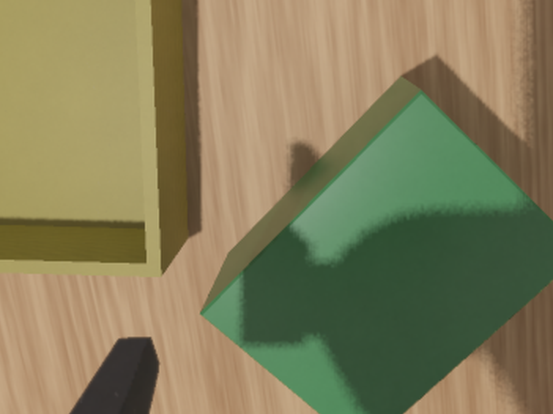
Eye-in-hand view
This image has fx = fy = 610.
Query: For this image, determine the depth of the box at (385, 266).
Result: approx. 7.1 inches
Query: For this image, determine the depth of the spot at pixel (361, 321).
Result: approx. 7.3 inches
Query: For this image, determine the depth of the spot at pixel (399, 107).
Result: approx. 6.8 inches
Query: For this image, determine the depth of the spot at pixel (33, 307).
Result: approx. 10.1 inches
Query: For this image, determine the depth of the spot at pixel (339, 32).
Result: approx. 8.4 inches
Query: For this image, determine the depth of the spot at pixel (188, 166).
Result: approx. 9.2 inches
